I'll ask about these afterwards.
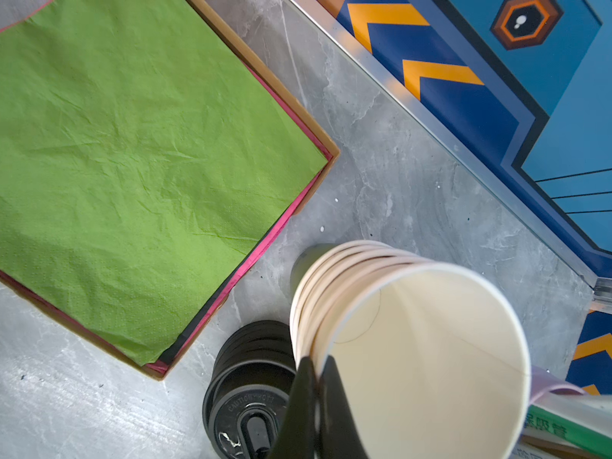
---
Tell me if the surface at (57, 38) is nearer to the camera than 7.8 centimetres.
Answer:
No
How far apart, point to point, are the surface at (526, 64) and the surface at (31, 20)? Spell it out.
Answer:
Thirty-eight centimetres
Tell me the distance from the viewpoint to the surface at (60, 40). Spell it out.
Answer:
Seventeen centimetres
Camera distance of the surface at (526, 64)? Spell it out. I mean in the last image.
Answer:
Twenty-two centimetres
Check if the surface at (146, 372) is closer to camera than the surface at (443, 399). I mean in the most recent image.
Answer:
No
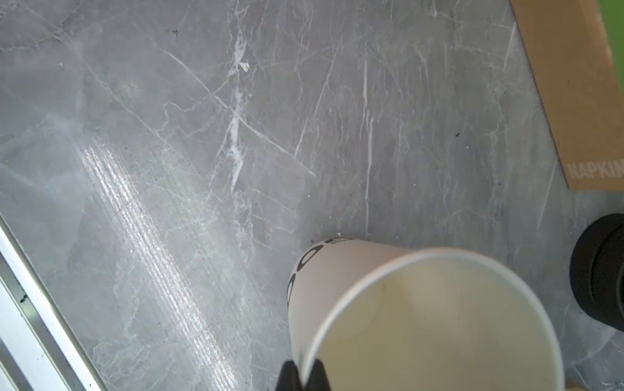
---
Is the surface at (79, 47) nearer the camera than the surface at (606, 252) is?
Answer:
Yes
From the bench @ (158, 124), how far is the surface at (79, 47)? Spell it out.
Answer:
Seven centimetres
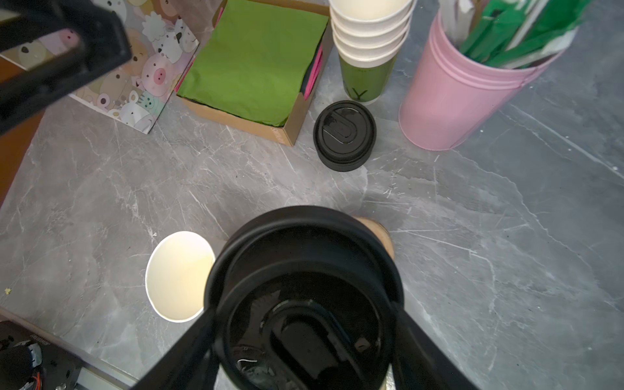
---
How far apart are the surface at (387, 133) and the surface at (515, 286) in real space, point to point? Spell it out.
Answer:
Twenty-five centimetres
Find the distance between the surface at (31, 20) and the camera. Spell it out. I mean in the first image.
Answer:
Seventeen centimetres
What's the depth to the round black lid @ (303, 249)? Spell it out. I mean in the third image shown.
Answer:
Eight centimetres
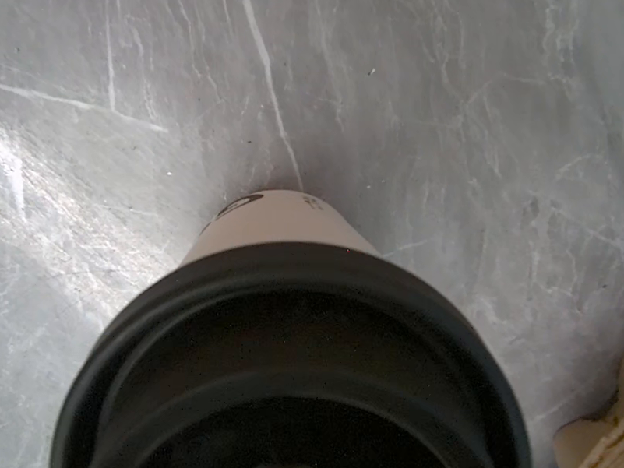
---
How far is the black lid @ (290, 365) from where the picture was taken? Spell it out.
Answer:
Eight centimetres
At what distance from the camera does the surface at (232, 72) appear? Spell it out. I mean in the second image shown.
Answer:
Twenty-three centimetres
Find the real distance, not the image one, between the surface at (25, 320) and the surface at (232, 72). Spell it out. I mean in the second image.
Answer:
Twenty-two centimetres
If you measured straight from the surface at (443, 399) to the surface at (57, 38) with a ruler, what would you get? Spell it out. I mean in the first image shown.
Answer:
Thirty centimetres
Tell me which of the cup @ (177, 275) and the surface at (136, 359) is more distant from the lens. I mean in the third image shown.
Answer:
The surface at (136, 359)
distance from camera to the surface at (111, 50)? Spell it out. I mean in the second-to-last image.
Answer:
Eight centimetres
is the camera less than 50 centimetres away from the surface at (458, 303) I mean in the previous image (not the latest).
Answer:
Yes
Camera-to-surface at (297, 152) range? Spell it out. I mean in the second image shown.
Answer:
Twenty-three centimetres
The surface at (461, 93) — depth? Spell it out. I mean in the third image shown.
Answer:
Twenty-one centimetres
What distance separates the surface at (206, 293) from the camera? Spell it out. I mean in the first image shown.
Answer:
Twenty centimetres
